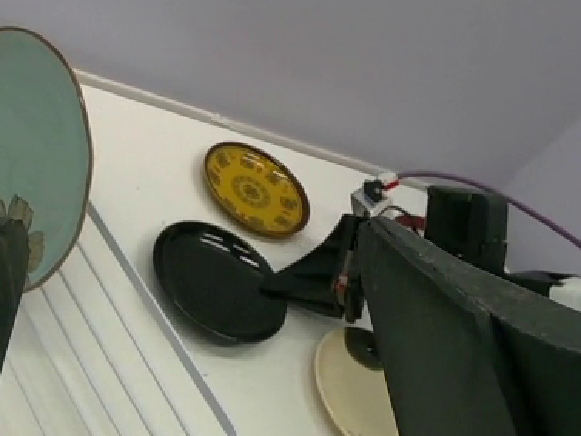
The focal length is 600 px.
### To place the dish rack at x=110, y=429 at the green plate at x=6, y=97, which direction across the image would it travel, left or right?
left

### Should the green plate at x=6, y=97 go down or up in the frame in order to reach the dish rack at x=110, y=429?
down

